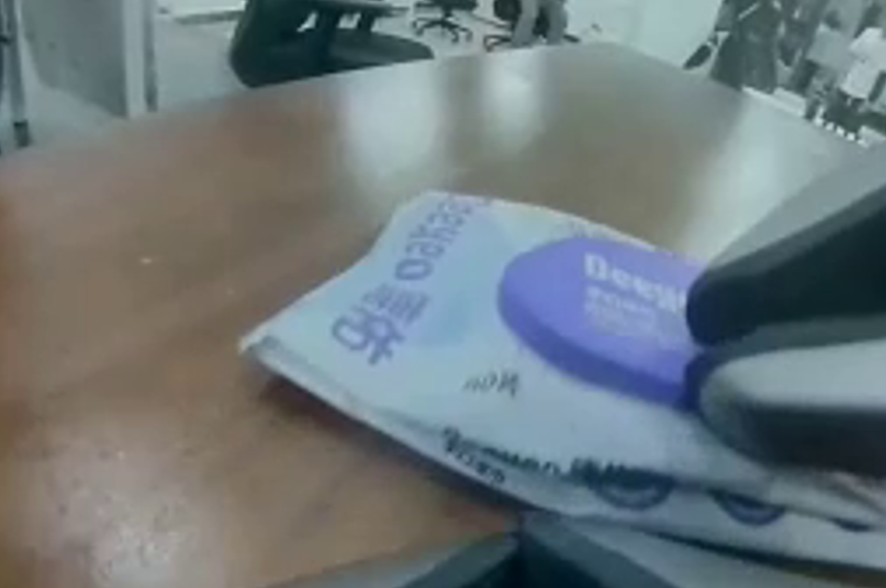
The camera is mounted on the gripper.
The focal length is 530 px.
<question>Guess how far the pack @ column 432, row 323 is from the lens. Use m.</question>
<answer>0.130m.</answer>
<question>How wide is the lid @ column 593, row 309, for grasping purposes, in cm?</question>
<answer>4.8cm.</answer>
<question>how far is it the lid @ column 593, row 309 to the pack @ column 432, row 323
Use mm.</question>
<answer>40mm.</answer>
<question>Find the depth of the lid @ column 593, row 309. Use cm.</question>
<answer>12.8cm.</answer>
